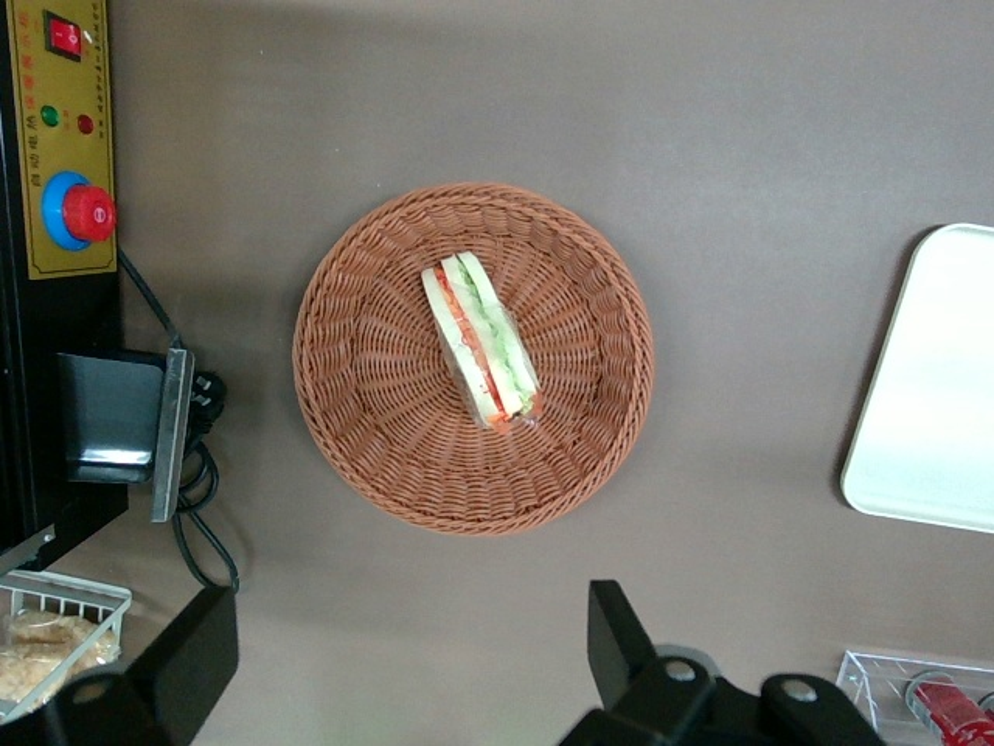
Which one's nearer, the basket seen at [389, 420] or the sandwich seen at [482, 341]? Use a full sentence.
Comparing the basket seen at [389, 420] and the sandwich seen at [482, 341], the smaller distance from the camera belongs to the sandwich.
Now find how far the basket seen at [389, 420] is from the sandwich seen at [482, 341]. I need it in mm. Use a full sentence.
The sandwich seen at [482, 341] and the basket seen at [389, 420] sit about 152 mm from each other.
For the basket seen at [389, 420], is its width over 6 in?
yes
